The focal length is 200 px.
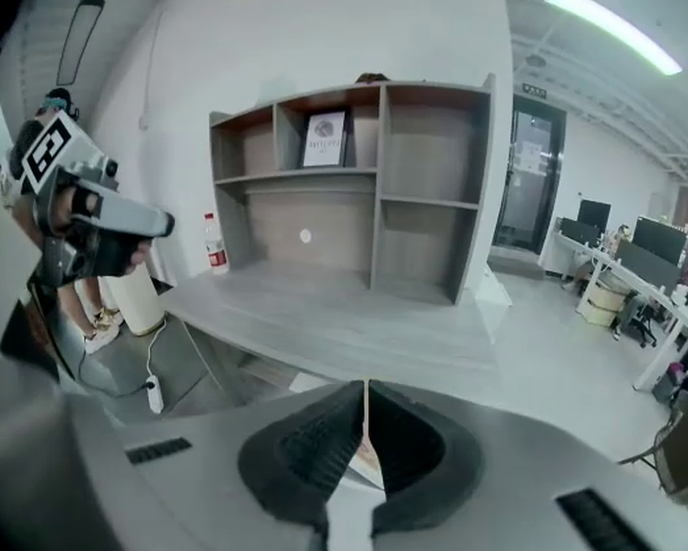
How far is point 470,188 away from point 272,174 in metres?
0.57

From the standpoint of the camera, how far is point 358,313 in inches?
19.28

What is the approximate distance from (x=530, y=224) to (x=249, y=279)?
373.0cm

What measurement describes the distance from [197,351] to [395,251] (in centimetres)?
84.9

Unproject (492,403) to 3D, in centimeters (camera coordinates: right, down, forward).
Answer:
(24.4, 21.3, 23.9)

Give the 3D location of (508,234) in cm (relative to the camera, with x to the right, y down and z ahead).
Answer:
(259.7, -69.3, 253.4)

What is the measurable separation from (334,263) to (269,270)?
254 mm

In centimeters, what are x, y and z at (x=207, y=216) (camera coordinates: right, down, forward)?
(-50.2, -21.9, 65.2)

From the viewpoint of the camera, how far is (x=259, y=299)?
563mm

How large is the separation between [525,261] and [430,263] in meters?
3.20

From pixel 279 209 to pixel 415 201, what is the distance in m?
0.52

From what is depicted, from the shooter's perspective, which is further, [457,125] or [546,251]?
[546,251]

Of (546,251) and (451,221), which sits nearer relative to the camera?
(451,221)

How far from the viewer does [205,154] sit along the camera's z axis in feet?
2.42

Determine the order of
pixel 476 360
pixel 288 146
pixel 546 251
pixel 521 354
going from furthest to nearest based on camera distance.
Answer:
1. pixel 546 251
2. pixel 521 354
3. pixel 288 146
4. pixel 476 360

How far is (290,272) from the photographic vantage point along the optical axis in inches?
28.64

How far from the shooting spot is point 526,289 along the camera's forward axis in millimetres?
1946

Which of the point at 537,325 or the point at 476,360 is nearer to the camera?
the point at 476,360

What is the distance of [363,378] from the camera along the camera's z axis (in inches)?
12.44

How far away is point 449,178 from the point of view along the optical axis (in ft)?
1.63

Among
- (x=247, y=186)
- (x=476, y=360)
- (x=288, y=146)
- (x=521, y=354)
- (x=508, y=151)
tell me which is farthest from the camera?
(x=521, y=354)

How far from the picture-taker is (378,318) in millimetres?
469

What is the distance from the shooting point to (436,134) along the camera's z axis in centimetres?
46.0
